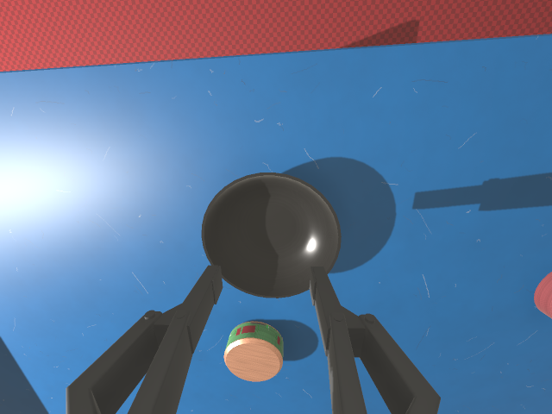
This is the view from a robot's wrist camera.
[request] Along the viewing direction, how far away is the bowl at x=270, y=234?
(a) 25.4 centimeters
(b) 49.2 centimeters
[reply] a
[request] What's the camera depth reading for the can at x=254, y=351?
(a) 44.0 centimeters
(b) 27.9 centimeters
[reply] b
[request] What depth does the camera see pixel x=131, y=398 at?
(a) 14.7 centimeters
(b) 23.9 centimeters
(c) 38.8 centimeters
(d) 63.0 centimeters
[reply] c
